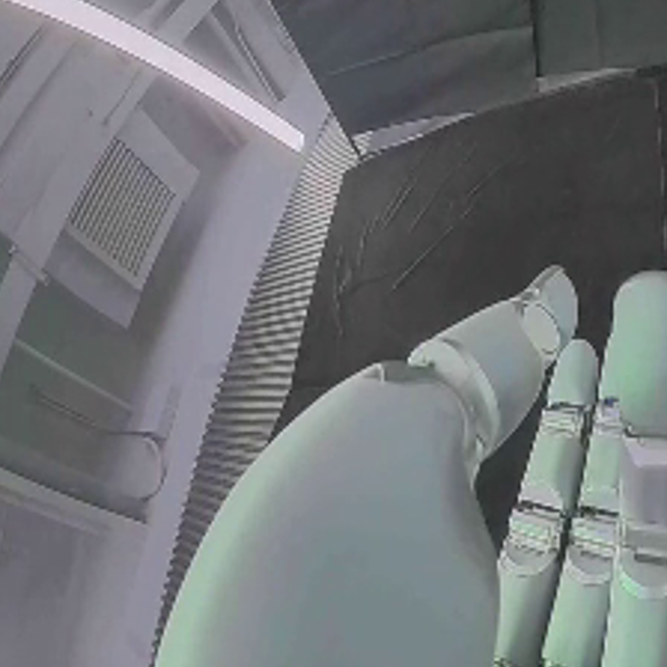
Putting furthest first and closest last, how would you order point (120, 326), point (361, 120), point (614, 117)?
point (120, 326) → point (361, 120) → point (614, 117)

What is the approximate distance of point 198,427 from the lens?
61.77 inches

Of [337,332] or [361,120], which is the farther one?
[361,120]

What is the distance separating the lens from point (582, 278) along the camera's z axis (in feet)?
2.427

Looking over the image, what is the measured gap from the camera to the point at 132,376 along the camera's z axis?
1.997 m

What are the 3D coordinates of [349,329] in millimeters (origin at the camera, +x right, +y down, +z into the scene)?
(47, -11, 1178)

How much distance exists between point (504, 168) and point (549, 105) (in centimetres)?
23.6

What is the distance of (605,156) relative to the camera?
0.827 metres

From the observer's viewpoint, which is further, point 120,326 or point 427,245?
point 120,326

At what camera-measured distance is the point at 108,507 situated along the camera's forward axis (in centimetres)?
172.9

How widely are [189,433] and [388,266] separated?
3.183 ft

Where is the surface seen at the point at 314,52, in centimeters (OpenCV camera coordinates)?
(-10.7, -78.0, 134.3)

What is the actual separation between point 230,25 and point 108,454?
2.126 m

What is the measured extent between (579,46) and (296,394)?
1168 millimetres

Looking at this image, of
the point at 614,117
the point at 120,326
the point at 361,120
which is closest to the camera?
the point at 614,117

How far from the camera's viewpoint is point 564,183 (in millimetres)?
879

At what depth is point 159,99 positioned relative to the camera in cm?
215.8

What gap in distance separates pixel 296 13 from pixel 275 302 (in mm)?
820

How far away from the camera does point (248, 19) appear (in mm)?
2535

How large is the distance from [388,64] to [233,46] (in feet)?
5.549

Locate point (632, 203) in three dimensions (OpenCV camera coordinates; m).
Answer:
(0.635, -0.267, 0.723)

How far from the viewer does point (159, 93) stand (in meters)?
2.154
